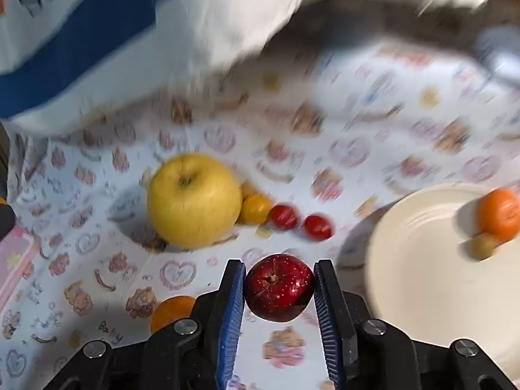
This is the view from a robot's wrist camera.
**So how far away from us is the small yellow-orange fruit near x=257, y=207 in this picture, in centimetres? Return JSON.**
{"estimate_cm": 28.5}

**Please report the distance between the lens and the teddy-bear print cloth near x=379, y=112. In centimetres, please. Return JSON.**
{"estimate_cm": 24.0}

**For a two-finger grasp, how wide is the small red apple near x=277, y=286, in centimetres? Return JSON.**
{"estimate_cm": 2.5}

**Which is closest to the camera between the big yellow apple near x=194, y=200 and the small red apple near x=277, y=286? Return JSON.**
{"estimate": "small red apple"}

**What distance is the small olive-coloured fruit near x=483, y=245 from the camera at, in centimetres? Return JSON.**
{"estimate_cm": 22.0}

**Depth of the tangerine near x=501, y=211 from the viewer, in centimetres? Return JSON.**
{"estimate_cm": 21.9}

